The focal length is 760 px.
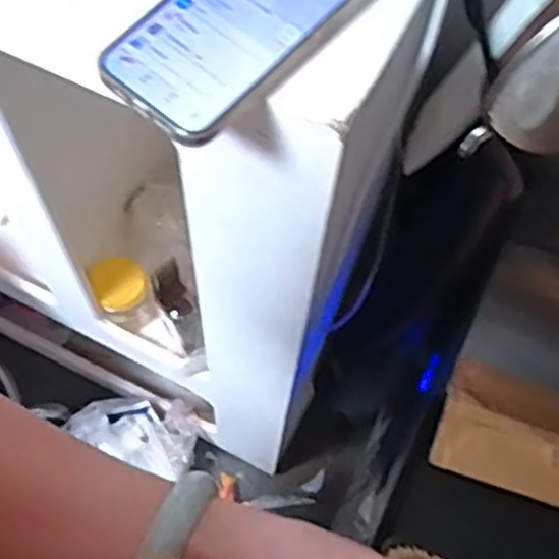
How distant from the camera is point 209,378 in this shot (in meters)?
0.98

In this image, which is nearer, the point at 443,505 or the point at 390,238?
the point at 443,505

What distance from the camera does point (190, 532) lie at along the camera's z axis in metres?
0.28

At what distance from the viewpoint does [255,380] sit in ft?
3.15

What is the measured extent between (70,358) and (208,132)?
3.727 feet

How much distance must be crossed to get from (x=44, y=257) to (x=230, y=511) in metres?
0.83

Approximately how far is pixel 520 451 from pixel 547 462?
0.02 m

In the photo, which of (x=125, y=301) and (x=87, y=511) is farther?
(x=125, y=301)

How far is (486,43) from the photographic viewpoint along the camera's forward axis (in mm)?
529

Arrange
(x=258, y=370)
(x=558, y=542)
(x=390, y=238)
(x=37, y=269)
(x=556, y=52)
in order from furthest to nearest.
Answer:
(x=37, y=269) → (x=258, y=370) → (x=390, y=238) → (x=558, y=542) → (x=556, y=52)

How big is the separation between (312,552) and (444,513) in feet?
1.07

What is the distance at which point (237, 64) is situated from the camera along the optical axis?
408 mm

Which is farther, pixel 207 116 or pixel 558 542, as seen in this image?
pixel 558 542

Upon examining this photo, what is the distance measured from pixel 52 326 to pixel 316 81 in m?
1.10

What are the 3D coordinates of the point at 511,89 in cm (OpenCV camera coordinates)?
(14.5, -11.9, 48.4)

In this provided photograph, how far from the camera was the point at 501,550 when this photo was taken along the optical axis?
0.54 metres

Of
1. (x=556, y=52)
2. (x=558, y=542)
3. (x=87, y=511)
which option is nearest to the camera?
(x=87, y=511)

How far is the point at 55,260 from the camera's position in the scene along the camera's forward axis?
1048 millimetres

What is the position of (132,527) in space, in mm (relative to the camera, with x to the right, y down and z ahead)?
(-55, 93, 277)

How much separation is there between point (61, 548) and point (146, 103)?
8.93 inches

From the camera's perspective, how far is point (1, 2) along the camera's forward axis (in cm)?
87.7

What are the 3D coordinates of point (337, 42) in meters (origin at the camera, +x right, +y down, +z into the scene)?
(0.032, -0.133, 0.431)

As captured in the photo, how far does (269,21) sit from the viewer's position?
417 millimetres
